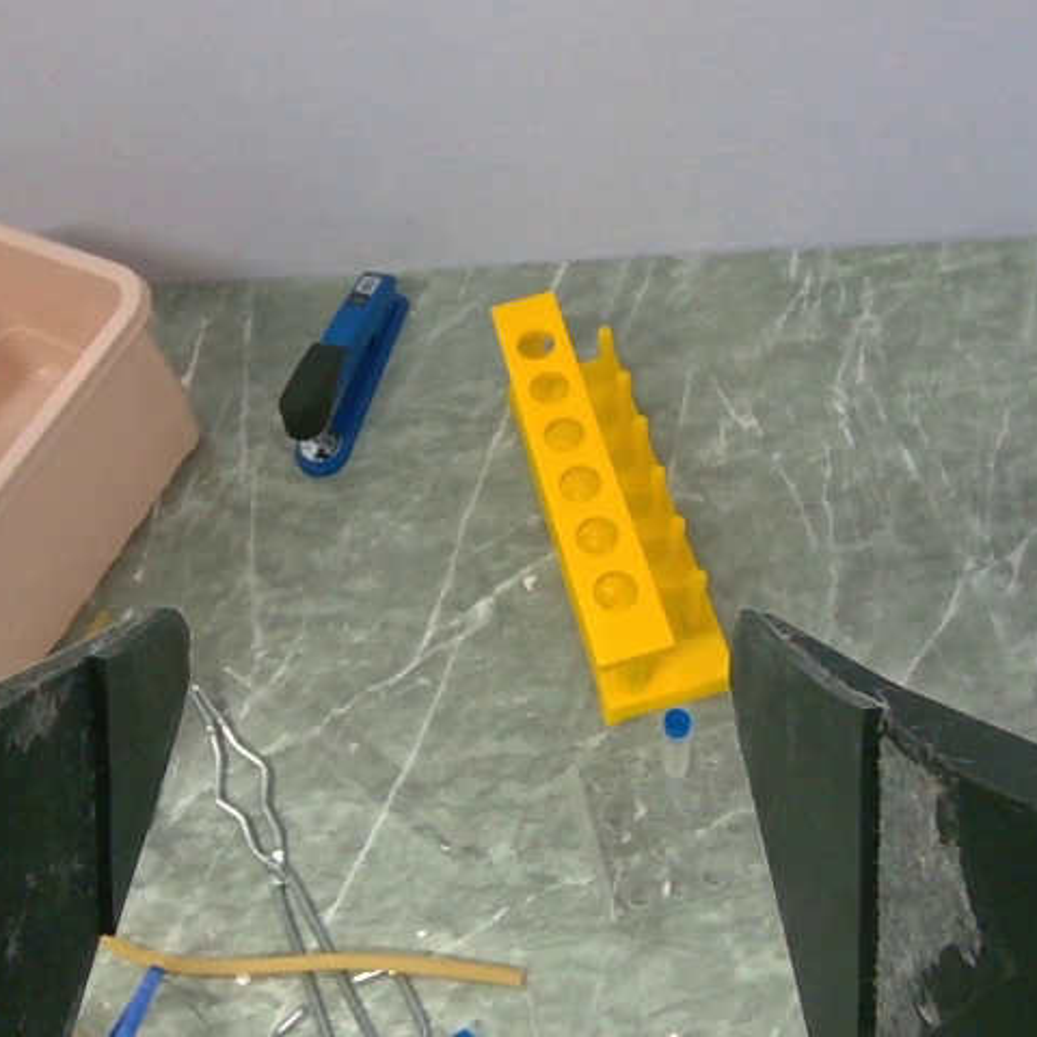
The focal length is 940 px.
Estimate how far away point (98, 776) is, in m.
0.116
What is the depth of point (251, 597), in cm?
59.5
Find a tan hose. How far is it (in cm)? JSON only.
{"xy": [420, 966], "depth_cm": 47.4}
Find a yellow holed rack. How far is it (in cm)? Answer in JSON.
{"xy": [638, 588], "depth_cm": 46.0}
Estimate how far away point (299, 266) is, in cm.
71.4
